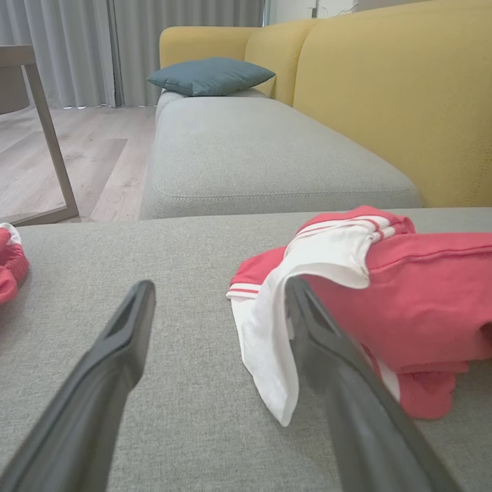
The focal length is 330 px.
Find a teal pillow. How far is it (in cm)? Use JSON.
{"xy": [214, 76], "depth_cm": 155.9}
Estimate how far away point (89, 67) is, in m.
3.238
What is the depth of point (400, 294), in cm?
16.9
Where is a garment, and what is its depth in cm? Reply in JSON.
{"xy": [462, 298], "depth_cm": 16.1}
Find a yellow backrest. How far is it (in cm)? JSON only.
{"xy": [490, 91], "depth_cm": 55.4}
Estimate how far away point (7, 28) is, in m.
2.992
